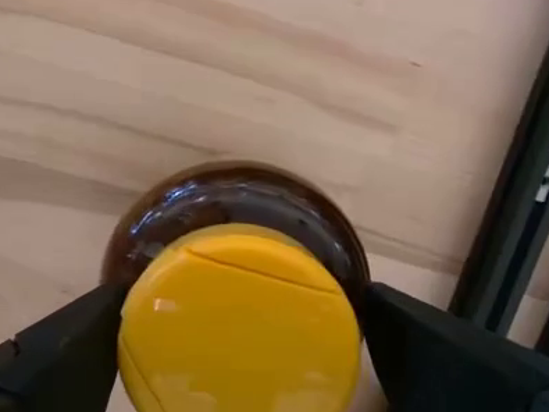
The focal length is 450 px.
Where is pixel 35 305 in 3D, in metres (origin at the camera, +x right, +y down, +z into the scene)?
(-0.118, 0.049, 0.205)

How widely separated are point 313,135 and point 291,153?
0.54 inches

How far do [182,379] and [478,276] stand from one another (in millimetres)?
190

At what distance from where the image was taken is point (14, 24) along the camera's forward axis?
0.187 metres

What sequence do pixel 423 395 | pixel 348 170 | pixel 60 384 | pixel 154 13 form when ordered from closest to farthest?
1. pixel 60 384
2. pixel 423 395
3. pixel 154 13
4. pixel 348 170

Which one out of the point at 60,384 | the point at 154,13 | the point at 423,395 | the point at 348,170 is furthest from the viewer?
the point at 348,170

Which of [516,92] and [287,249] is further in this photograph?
[516,92]

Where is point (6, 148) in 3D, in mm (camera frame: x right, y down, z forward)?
(-124, -27, 193)

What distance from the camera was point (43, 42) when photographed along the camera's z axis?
0.627 feet

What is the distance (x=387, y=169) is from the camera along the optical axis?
236 mm

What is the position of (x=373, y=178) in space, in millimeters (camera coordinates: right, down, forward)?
(48, -13, 235)

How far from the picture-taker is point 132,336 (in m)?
0.086

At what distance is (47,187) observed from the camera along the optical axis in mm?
200

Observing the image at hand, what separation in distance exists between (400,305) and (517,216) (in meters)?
0.161

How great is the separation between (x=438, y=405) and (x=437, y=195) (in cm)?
17.6

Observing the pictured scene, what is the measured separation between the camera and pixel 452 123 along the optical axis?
241 mm

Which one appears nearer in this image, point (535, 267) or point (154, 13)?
point (154, 13)

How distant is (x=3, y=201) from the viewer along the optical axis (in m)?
0.196

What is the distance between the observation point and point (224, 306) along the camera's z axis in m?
0.087

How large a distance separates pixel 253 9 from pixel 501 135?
0.459 feet

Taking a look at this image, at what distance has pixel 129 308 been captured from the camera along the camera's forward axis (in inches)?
3.44

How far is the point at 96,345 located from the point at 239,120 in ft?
0.499

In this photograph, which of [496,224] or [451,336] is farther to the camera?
[496,224]
